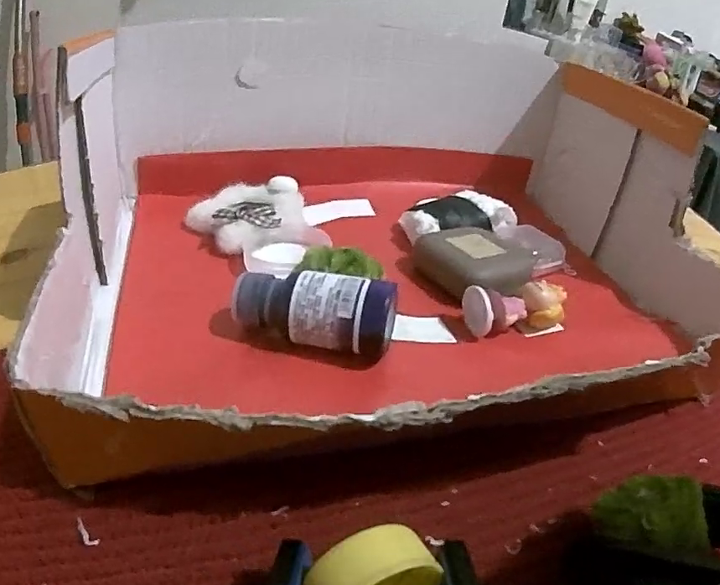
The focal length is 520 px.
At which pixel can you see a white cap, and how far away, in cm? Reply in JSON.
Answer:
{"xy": [278, 256], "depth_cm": 22.9}

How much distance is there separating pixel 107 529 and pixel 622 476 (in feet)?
0.574

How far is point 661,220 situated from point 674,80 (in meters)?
1.201

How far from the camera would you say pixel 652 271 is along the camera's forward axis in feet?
0.812

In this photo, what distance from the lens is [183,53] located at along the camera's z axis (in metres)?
0.252

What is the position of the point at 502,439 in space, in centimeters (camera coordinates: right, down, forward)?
(5.0, 5.0, 16.9)

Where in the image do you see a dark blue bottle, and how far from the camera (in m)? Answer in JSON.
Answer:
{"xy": [317, 317], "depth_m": 0.174}

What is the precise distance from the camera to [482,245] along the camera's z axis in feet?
0.800

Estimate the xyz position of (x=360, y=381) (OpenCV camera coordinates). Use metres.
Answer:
(0.000, 0.031, 0.176)

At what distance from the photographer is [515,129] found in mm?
327

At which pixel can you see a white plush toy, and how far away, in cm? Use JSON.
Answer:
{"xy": [246, 221], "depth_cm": 24.5}

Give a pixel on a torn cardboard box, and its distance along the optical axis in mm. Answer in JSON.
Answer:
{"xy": [237, 431], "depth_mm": 110}

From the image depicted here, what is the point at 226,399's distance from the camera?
0.162 meters

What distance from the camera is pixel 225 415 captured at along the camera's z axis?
0.357 feet

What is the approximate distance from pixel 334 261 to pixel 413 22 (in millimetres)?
1179

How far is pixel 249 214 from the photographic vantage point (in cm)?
24.8

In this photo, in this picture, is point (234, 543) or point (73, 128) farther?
point (73, 128)

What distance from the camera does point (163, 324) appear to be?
0.194 metres

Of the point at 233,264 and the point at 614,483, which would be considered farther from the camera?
the point at 233,264

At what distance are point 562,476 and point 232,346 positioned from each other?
0.127m

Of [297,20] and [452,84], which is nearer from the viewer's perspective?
[297,20]

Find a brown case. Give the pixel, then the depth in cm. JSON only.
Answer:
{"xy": [475, 256], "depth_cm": 23.2}
